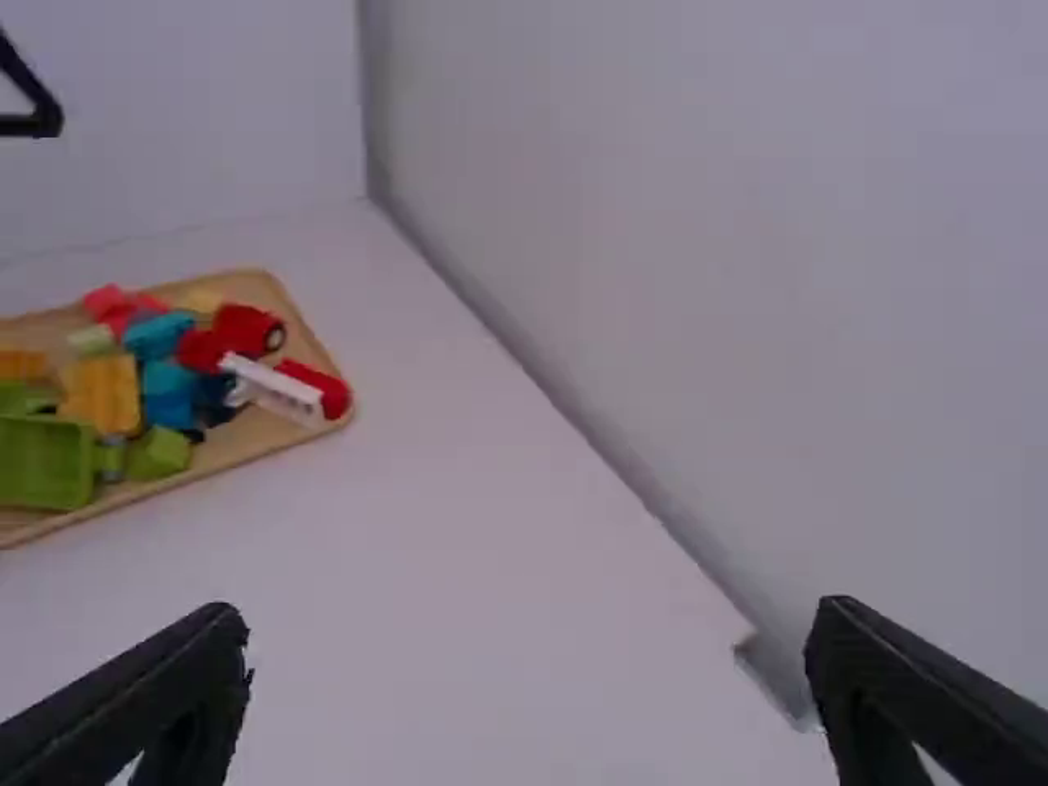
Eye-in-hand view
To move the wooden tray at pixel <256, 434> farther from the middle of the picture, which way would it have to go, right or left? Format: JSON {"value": "left"}
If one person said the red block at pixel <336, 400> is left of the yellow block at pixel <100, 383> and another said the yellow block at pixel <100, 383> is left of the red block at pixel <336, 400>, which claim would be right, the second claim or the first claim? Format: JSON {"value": "the second claim"}
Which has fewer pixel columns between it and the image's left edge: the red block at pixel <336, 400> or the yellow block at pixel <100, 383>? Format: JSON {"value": "the yellow block"}
